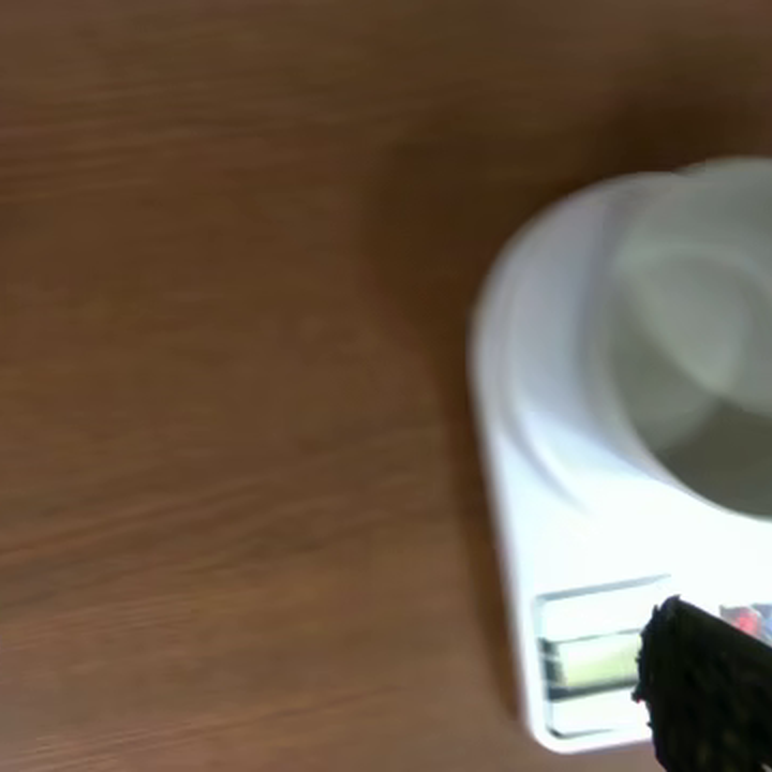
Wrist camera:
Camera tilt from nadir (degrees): 12
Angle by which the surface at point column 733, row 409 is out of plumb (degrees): 86
